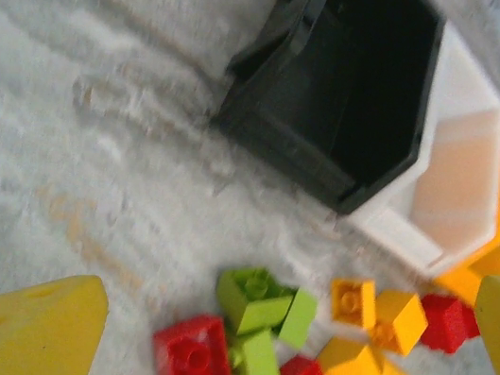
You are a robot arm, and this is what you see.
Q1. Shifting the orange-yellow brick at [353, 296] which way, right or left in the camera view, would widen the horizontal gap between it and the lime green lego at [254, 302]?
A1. right

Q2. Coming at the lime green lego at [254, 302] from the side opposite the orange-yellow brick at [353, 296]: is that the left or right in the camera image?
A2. left

